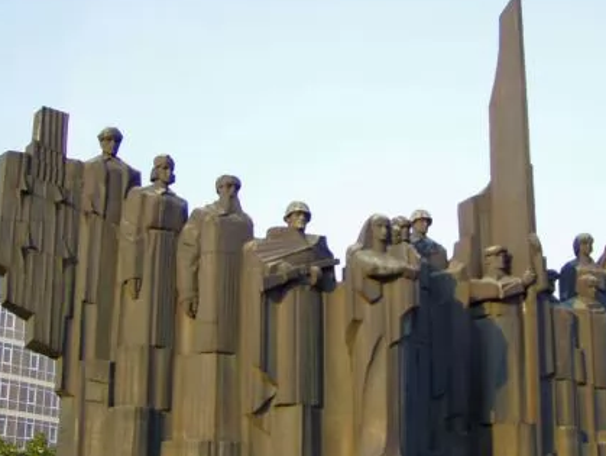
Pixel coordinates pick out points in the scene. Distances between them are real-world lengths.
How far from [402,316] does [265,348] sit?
152cm

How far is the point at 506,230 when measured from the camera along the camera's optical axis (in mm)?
14385

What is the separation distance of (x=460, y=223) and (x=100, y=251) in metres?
5.10

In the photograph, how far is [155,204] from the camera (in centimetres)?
1230

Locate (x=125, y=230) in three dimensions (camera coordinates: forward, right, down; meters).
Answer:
(12.35, -2.07, 0.03)

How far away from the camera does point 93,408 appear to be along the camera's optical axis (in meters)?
11.9

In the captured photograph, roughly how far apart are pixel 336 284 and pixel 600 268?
497cm

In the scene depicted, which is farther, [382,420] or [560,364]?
[560,364]

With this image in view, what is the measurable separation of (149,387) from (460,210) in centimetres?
534

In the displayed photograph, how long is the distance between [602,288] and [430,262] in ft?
10.2

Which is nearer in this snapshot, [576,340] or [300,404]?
[300,404]

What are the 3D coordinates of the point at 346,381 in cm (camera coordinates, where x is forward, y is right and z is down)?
(1166, 48, 169)

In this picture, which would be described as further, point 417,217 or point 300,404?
point 417,217

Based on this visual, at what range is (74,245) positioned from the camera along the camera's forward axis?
12466mm

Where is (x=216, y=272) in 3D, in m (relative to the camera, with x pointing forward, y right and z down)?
(11.87, -0.97, 0.50)

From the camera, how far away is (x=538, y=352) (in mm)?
13190

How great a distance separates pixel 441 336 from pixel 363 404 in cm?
183

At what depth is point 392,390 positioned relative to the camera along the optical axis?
1126cm

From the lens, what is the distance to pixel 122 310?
1219 cm

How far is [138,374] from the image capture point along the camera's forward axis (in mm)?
11736

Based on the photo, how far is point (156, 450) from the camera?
1153cm
